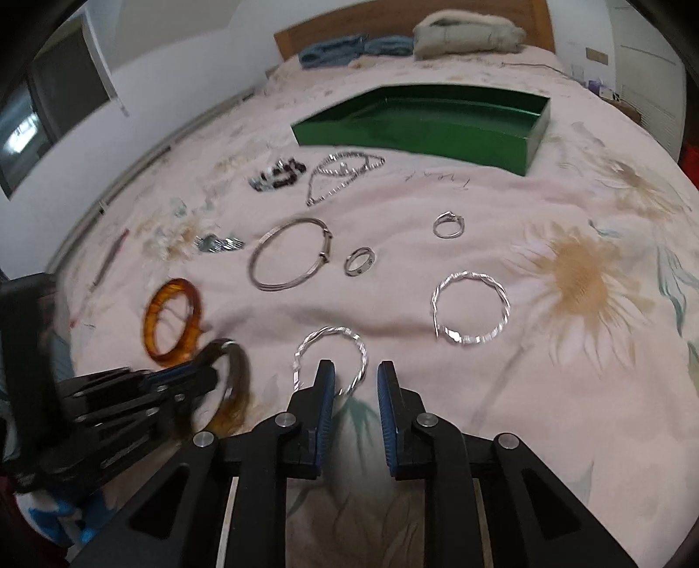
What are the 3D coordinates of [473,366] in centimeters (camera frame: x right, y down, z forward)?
(5.0, 2.9, 10.5)

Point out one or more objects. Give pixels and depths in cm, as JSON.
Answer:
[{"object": "green tray", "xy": [437, 127], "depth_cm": 19.1}]

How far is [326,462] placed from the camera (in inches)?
3.90

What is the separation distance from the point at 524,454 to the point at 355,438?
6.9cm

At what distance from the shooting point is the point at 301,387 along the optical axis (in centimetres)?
12.5

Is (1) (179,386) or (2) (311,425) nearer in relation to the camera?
(2) (311,425)

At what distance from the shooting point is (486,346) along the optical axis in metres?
0.108

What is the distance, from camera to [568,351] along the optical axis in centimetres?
9.0

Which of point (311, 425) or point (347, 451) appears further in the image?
point (347, 451)

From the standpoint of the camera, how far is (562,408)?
7.9 cm

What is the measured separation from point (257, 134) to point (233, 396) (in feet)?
1.805

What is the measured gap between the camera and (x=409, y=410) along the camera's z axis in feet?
0.272

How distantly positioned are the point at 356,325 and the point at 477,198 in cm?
12.1

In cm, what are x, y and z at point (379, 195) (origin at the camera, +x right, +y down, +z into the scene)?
(1.8, -7.8, 19.5)

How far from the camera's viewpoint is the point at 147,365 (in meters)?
0.166

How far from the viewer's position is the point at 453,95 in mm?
315

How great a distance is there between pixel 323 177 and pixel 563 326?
23.2 cm

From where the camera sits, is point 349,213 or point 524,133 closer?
point 349,213
